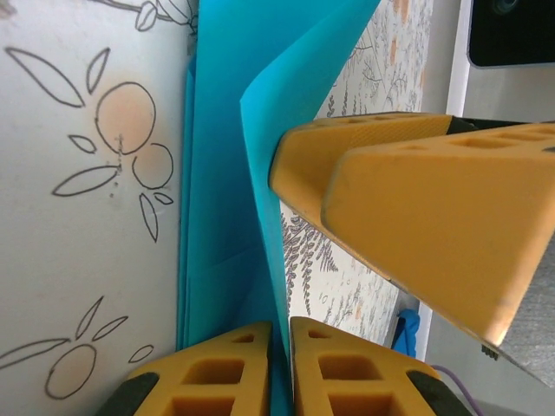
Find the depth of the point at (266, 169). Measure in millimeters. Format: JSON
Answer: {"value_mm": 84}
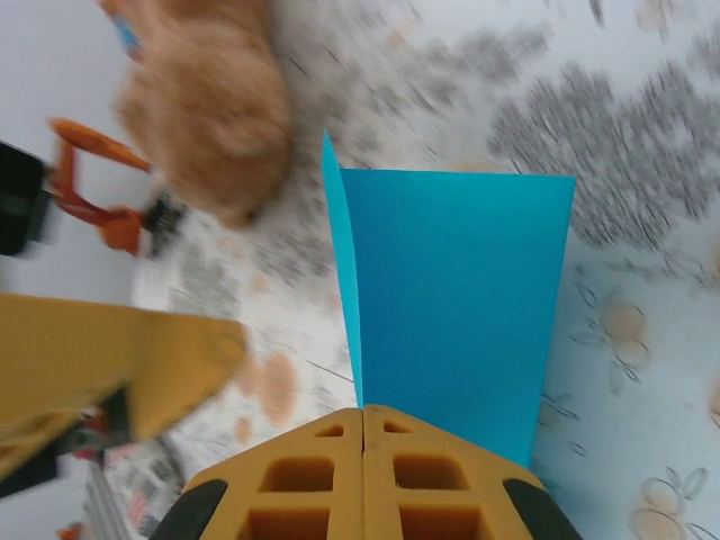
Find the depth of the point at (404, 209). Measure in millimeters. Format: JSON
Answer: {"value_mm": 121}
